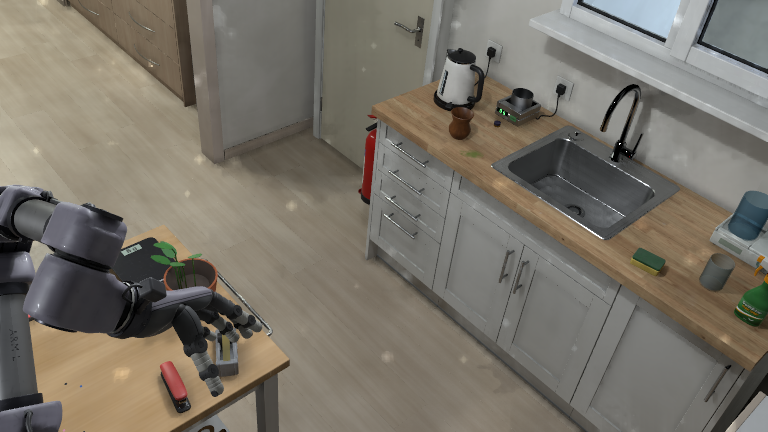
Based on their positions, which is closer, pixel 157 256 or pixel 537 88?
pixel 157 256

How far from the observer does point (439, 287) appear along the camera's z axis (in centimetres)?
313.2

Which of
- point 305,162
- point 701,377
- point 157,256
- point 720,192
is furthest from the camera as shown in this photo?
point 305,162

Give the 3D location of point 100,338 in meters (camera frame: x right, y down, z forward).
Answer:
(-0.797, 0.345, 1.957)

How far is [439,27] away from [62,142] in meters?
2.347

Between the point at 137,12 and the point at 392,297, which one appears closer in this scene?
the point at 392,297

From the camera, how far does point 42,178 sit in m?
3.796

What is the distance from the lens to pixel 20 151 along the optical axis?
13.001ft

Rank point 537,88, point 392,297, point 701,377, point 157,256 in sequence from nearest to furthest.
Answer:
point 157,256
point 701,377
point 537,88
point 392,297

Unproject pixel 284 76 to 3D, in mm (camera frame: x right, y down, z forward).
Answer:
(-578, -810, 4042)

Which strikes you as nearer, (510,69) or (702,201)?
(702,201)

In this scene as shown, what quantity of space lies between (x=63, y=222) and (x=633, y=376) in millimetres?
2184

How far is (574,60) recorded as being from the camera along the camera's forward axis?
2.825 metres

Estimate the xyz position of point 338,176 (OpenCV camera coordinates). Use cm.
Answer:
(-26.4, -22.9, 403.8)

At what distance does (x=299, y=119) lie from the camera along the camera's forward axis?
14.160ft

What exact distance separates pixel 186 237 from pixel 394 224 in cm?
112.9

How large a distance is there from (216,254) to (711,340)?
2.282 meters

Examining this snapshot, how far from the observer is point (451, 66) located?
285.2 cm

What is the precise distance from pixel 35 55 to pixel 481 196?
363.5 centimetres

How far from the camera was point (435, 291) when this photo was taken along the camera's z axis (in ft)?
10.392

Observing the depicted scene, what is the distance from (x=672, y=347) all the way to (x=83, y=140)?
3379 mm

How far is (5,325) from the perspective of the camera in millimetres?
913

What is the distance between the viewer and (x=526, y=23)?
2.934 m
